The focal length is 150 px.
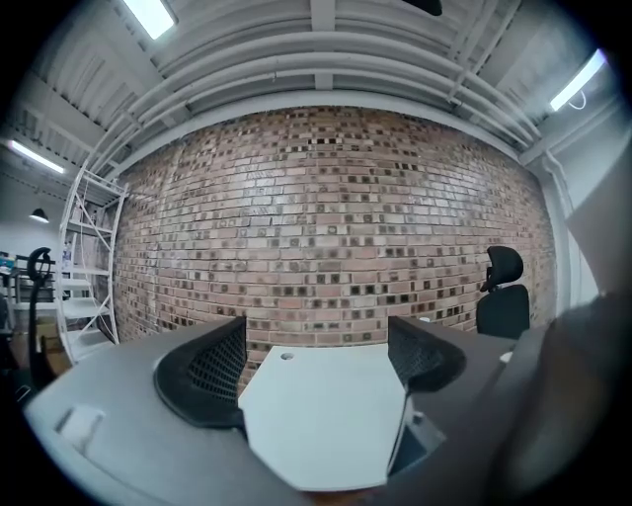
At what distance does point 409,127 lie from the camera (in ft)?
2.674

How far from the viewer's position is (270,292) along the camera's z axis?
0.688 metres

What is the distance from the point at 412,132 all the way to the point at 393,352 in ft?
4.384

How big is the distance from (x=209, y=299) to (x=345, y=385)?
762 millimetres

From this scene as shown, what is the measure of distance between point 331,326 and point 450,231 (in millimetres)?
862

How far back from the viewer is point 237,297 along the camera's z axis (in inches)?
27.01

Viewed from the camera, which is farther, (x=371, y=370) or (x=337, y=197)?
(x=337, y=197)

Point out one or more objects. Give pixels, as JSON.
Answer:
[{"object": "tabletop", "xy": [325, 420]}]

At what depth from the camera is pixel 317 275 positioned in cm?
69.5

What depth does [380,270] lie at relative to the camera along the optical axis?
68.9 centimetres

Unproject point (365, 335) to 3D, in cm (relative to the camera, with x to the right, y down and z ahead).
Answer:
(23.4, 41.8, 64.6)

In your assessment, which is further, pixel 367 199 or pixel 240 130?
pixel 240 130

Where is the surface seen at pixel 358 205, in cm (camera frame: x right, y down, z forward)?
(21.4, -23.0, 73.7)

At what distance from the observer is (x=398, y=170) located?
762 mm

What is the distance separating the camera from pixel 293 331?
65.9 cm

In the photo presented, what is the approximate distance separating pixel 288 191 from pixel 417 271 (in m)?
0.796

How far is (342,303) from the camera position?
673 mm
